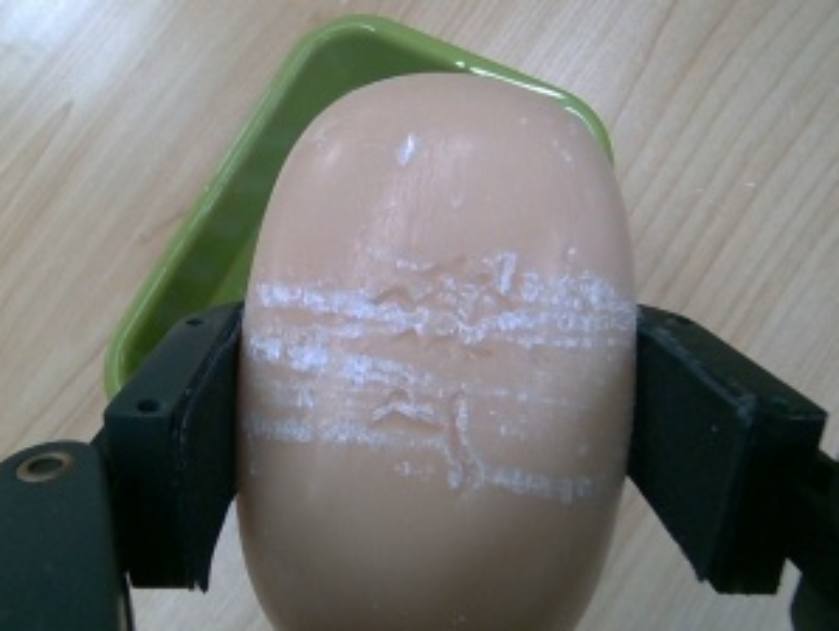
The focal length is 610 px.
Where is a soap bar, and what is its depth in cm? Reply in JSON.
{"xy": [437, 367], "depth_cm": 7.7}
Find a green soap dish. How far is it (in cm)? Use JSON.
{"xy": [364, 49], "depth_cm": 16.7}
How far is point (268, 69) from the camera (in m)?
0.211
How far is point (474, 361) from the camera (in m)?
0.077
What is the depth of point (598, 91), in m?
0.190
